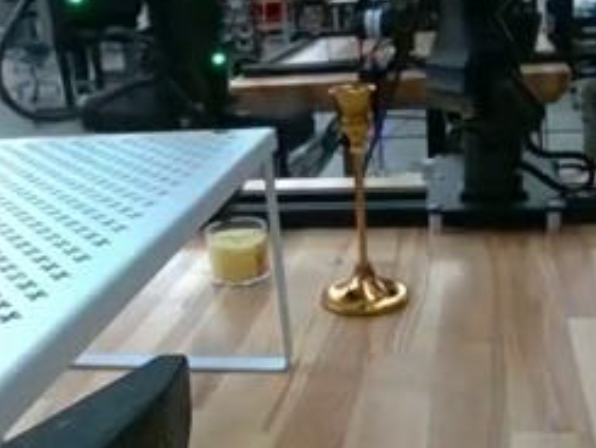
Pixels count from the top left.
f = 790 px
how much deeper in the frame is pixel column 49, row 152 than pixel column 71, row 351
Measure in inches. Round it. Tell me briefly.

Around 9 inches deeper.

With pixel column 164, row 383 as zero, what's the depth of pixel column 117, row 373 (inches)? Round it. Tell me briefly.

Pixel column 117, row 373 is farther by 18 inches.

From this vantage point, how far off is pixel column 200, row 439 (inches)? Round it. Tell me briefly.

I'd estimate 18 inches.

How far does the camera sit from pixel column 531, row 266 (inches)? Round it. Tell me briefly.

Estimated at 27 inches.

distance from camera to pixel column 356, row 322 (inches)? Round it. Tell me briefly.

I'd estimate 24 inches.

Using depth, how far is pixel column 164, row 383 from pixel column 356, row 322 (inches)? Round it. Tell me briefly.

The distance is about 20 inches.

